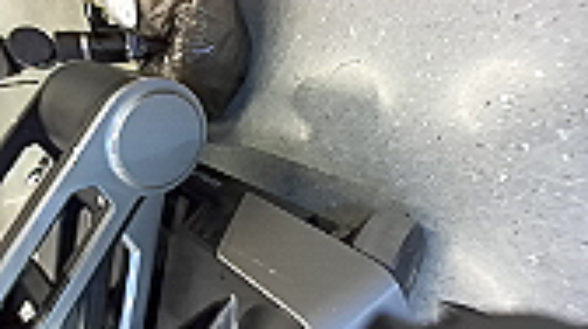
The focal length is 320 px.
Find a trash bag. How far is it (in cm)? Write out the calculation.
Location: (201, 26)
Edge pixels: (155, 59), (246, 59)
Size in the image = 246 − 155 = 91 px
True size ≈ 14.8 cm
Depth = focal length × true size ÷ size in the image = 320 × 14.8 ÷ 91 = 52.0 cm
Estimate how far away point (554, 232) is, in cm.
35.2
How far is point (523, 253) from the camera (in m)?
0.375
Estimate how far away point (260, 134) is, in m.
0.602
